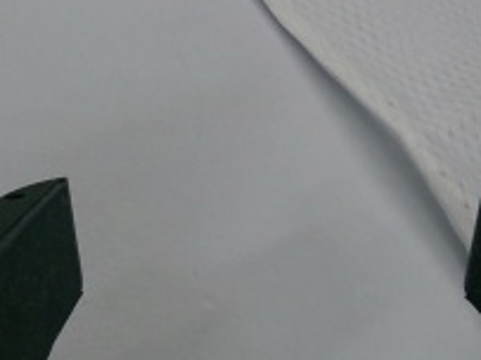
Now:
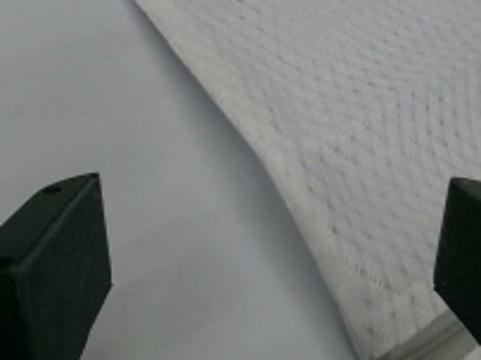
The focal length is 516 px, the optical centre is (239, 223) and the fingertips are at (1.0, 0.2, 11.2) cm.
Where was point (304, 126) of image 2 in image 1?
[422, 116]
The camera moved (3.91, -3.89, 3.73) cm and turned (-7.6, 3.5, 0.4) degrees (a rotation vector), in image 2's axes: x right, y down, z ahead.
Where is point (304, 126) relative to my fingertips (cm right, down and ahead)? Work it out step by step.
In image 1: (422, 116)
Lens distortion: small
With the camera's turn undone = (422, 116) rotated by (7.6, -3.5, -0.4) degrees = (392, 44)
Parallax in x = 392 - 304 = 88 px
Pixels from centre = 392 - 239 = 153 px
Depth = (focal length * move right - pixels from centre * move ahead) / parallax = (516 * 3.91 - 153 * 3.73) / 88 = (2017.56 - 570.69) / 88 = 1446.87 / 88 = 16.4 cm
Right of the camera = (x - centre x) * depth / focal length = (304 - 239) * 16.4 / 516 = 2.1 cm
Down from the camera = (y - centre y) * depth / focal length = (126 - 223) * 16.4 / 516 = -3.1 cm
From the fingertips = (right, down, depth) - fingertips = (2.1, -3.1, 16.4) - (1.0, 0.2, 11.2) = (1.1, -3.3, 5.2) cm
Would closing now pinch that exact spot? no
